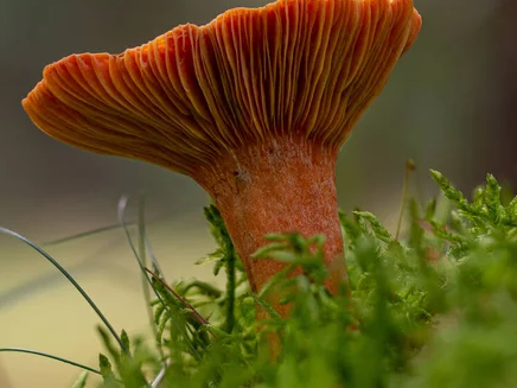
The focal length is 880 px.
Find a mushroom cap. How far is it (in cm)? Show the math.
Position in the image: (229, 81)
Opposite edges: (37, 123), (414, 38)
Size in the image = √((414 − 37)² + (123 − 38)²) = 386 px
Actual size ≈ 6.5 cm
Distance from the camera = focal length × actual size / size in the image = 880 × 6.5 / 386 = 14.8 cm
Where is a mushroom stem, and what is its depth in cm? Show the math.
Position in the image: (276, 201)
Opposite edges: (238, 151), (340, 281)
Size in the image = √((340 − 238)² + (281 − 151)²) = 165 px
Actual size ≈ 2.8 cm
Distance from the camera = focal length × actual size / size in the image = 880 × 2.8 / 165 = 14.9 cm
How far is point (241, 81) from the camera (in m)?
0.147
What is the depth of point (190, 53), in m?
0.141
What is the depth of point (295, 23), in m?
0.138
